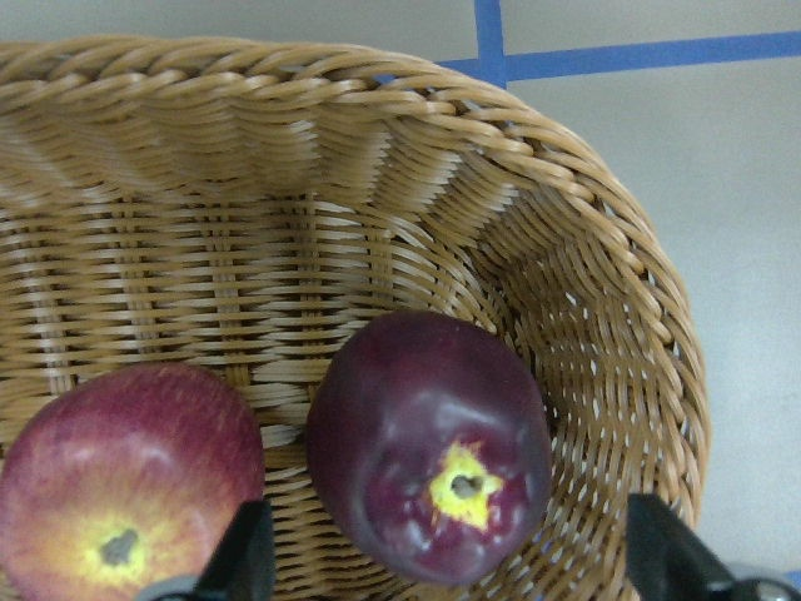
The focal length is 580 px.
[request] The basket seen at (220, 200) within 20 cm of the fingers' ends? Write 1 for yes and 0 for no.
[reply] 1
[request] Left/right offset of the red apple seen at (129, 475) with respect to the end effector in cm?
[reply] left 8.6 cm
[request] Robot, how far up or down in your own frame do you need to shift to line up with the red apple seen at (129, 475) in cm?
[reply] up 1.1 cm
